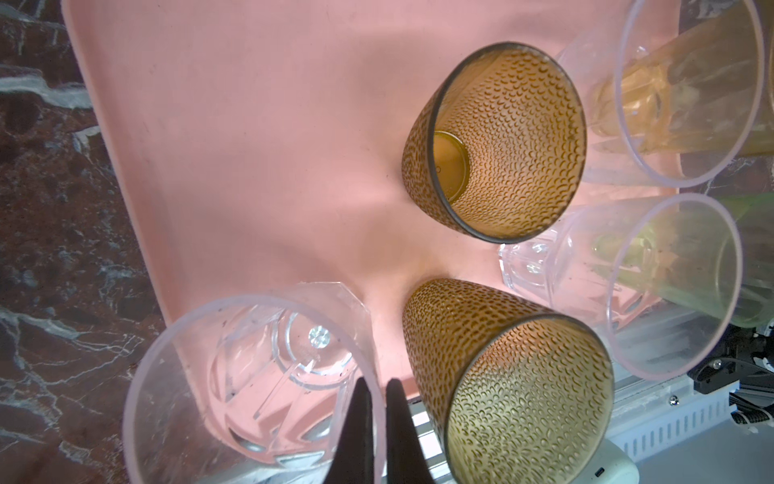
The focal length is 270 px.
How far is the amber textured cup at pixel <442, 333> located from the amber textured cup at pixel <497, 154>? 0.108 metres.
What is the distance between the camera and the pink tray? 0.161 metres.
